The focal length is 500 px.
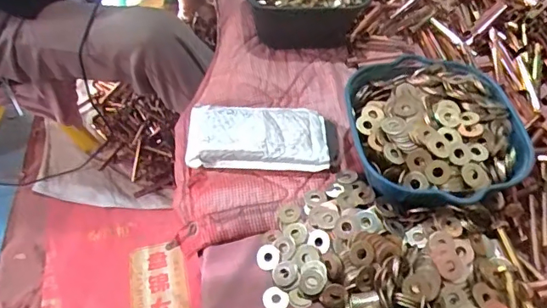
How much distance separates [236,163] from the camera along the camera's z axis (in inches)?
22.22

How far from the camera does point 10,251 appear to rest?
3.253 ft

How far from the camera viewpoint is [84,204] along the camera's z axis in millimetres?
1063

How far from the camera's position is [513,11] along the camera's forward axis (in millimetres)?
708

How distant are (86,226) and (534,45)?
87.2 cm

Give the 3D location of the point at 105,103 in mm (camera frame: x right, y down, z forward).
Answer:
(-413, -123, 1205)

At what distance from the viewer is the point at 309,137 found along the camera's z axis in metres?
0.590

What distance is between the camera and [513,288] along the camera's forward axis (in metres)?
0.480

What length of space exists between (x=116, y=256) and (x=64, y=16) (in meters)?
0.477

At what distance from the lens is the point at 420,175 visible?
0.512 m

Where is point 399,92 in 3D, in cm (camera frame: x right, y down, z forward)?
(14.4, -7.1, 57.3)

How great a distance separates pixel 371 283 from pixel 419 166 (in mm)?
128

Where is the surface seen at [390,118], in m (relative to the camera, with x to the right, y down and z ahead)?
(0.126, -0.038, 0.538)

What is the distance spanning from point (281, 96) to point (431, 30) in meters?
0.263

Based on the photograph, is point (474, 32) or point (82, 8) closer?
point (474, 32)

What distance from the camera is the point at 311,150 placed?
0.576 meters

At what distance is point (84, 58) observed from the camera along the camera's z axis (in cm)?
82.3

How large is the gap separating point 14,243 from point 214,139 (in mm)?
667

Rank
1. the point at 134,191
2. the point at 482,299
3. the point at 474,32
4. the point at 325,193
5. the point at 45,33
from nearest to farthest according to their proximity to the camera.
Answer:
the point at 482,299 → the point at 325,193 → the point at 474,32 → the point at 45,33 → the point at 134,191

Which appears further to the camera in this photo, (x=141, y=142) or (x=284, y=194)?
(x=141, y=142)

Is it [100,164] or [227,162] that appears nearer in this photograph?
[227,162]

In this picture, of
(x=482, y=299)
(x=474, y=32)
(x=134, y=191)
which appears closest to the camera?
(x=482, y=299)

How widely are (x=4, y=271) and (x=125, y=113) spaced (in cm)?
40.9
